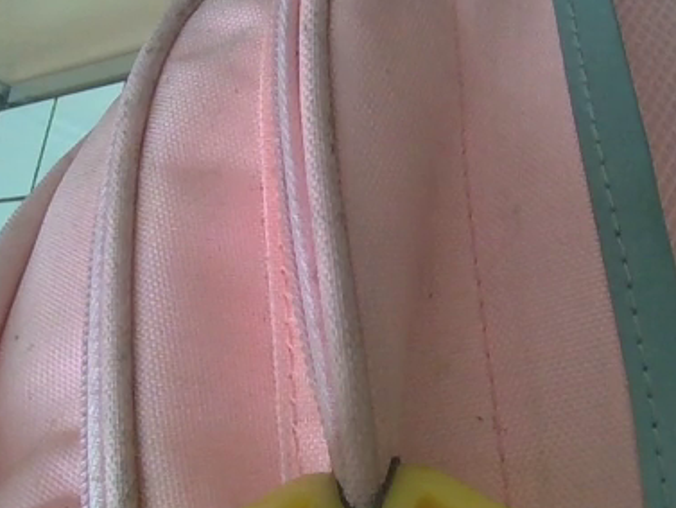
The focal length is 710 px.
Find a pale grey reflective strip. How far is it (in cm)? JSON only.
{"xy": [619, 173], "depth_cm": 11.6}
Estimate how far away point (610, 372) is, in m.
0.108
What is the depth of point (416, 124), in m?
0.119
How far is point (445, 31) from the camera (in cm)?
12.8
